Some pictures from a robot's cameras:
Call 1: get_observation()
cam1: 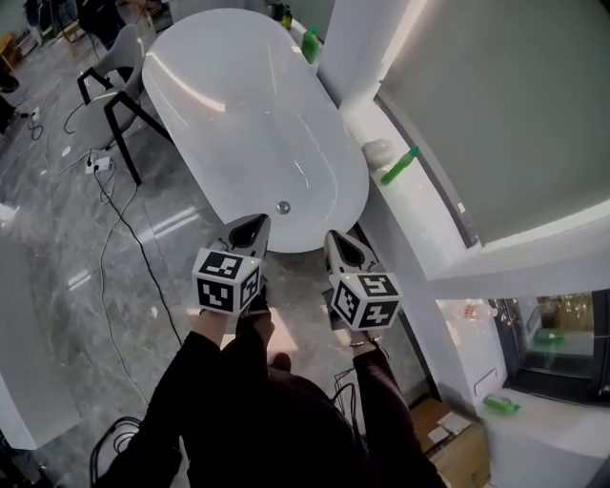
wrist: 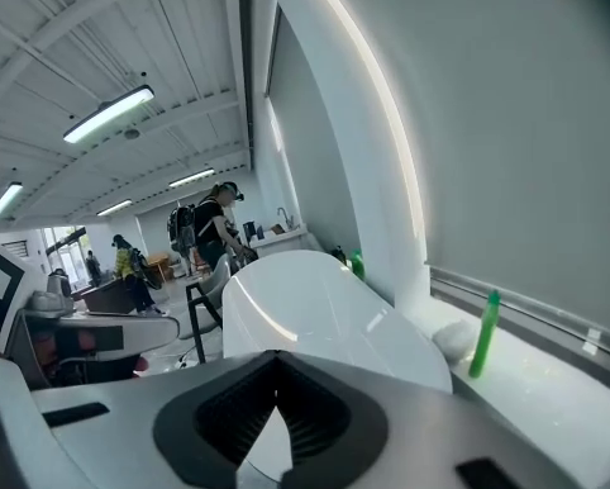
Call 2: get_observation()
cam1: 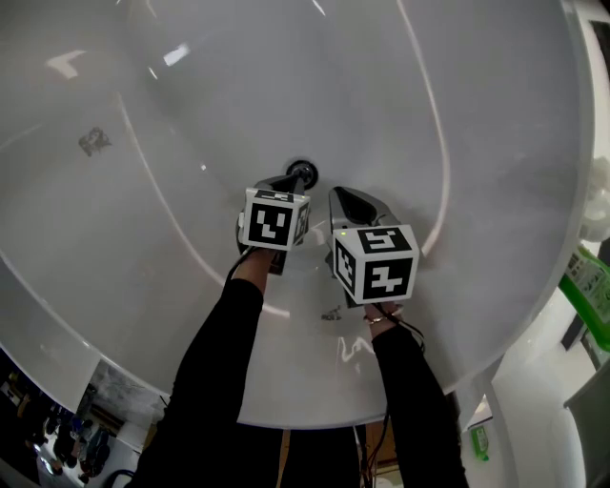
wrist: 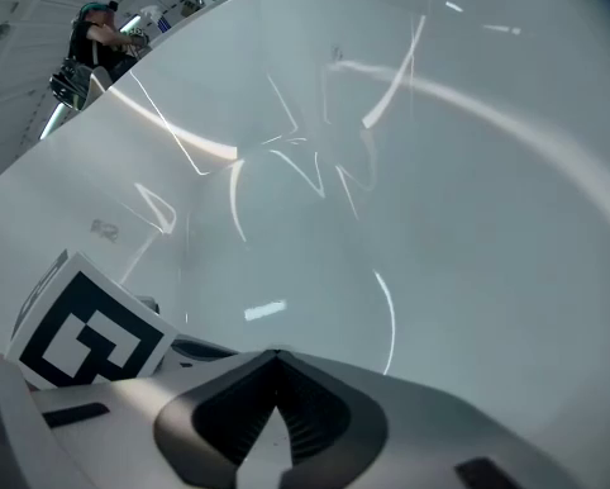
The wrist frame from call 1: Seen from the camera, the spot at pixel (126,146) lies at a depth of 6.1ft.
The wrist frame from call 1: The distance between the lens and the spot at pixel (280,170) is 7.1ft.
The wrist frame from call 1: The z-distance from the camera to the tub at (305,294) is 3.8ft.
